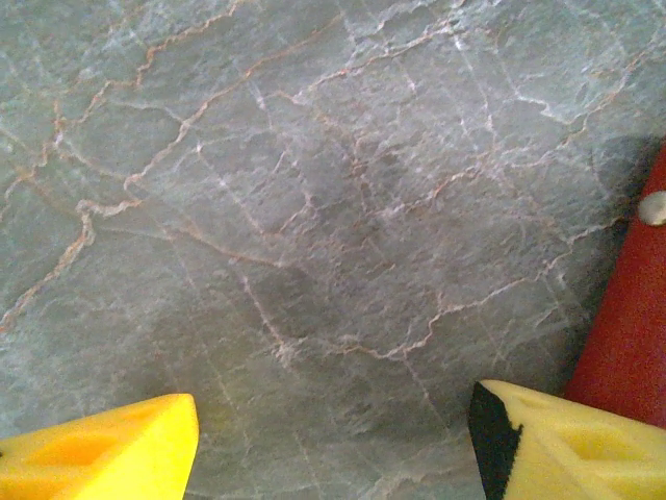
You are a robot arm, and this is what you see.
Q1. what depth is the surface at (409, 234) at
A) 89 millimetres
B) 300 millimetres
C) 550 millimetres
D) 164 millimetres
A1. A)

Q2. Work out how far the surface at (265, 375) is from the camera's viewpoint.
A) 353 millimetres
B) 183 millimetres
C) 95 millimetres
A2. C)

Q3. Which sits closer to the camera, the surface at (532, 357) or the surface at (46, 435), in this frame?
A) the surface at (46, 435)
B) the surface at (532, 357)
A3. A)

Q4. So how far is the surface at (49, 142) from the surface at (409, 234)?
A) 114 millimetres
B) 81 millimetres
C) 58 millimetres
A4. B)

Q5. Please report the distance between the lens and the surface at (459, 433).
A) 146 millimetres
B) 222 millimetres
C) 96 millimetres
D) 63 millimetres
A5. C)

